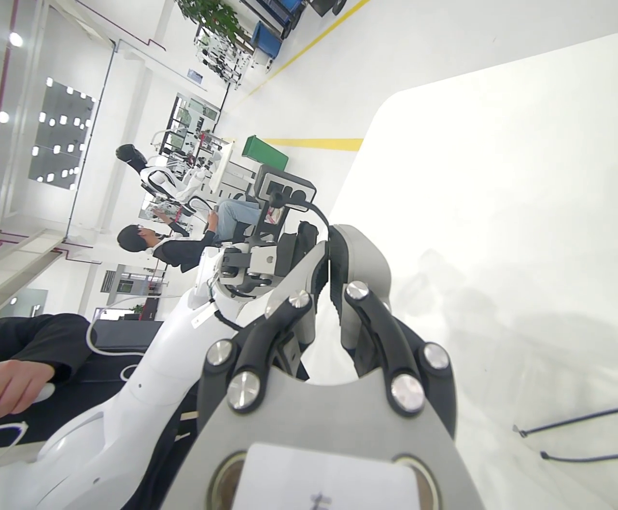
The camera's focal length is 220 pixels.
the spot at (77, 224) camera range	484.2 centimetres
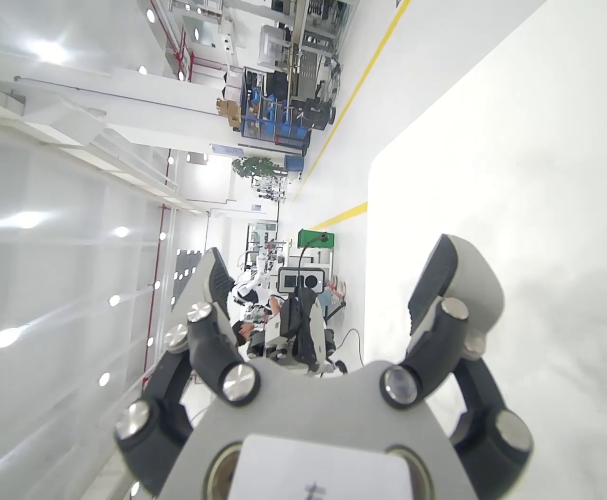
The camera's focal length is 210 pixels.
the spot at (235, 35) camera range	429.4 centimetres
